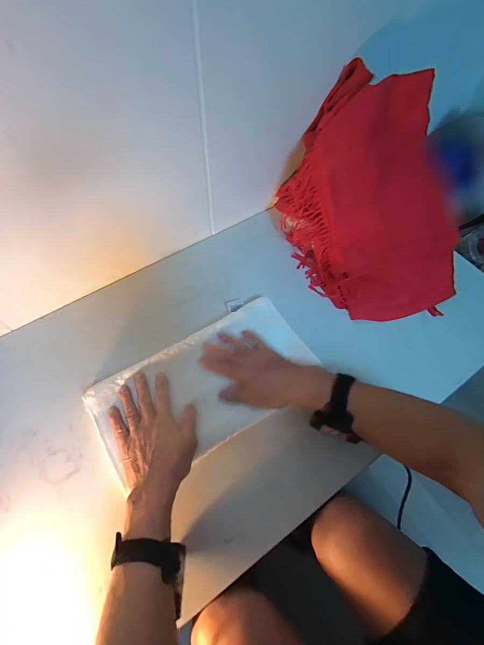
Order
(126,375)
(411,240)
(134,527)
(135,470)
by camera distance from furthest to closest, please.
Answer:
(411,240) > (126,375) > (135,470) > (134,527)

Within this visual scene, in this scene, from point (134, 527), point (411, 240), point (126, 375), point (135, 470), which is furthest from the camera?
point (411, 240)

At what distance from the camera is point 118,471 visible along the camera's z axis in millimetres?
426

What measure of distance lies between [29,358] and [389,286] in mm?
622

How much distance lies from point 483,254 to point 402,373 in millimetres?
389

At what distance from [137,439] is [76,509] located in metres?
0.113

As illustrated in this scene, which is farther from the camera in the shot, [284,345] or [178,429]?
[284,345]

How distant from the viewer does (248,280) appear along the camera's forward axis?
1.980 feet

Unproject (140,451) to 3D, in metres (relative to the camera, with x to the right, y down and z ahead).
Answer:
(-0.133, 0.169, 0.422)

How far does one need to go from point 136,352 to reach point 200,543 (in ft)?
0.954

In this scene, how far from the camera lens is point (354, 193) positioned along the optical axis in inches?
20.60

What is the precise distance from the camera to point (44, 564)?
1.266 ft

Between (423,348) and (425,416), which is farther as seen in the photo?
(423,348)

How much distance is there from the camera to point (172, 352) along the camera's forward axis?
1.679 feet

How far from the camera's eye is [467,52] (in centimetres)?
78.0

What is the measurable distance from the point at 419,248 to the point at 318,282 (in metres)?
0.178

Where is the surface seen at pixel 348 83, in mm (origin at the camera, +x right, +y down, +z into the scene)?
(171, -383, 516)

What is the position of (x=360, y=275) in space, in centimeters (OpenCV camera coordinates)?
(21.5, -8.6, 58.9)

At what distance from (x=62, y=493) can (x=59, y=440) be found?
0.231ft

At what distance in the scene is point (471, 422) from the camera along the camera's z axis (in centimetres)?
32.4

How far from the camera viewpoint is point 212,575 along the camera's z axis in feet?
1.278

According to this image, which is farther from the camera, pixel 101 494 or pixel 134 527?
pixel 101 494

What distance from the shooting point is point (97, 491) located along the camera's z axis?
1.400 feet
